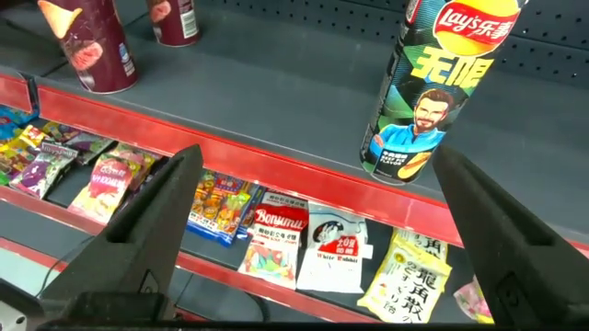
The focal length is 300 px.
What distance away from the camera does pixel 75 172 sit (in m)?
0.78

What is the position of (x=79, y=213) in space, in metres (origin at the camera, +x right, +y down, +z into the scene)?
(-0.508, 0.112, 0.716)

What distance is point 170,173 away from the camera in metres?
0.10

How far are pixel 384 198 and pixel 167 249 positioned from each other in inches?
9.77

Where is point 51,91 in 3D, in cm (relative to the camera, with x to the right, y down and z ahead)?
(-29.5, -9.1, 36.7)

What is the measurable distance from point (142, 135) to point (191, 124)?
0.06 metres

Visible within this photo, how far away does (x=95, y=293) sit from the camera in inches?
2.53

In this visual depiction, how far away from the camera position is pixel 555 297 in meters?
0.07

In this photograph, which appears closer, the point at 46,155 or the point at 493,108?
the point at 493,108

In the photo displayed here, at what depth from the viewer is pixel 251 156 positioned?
12.63 inches

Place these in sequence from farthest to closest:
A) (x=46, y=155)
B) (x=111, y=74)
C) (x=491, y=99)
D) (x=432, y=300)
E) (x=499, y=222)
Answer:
(x=46, y=155)
(x=432, y=300)
(x=491, y=99)
(x=111, y=74)
(x=499, y=222)

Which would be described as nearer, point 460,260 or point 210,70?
point 210,70

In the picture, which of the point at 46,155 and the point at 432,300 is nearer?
the point at 432,300

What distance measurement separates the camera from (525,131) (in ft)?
1.24

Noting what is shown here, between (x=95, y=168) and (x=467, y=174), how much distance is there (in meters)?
0.86

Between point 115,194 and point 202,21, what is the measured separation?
47.0 centimetres

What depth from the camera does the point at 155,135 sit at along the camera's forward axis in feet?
1.13

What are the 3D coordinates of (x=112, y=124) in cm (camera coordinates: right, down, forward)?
(-21.3, -4.9, 35.5)

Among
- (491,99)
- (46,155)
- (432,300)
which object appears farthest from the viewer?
(46,155)

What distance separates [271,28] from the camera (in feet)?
1.66

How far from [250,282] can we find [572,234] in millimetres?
539

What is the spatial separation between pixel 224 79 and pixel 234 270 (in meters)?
0.42

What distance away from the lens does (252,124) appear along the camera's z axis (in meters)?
0.34
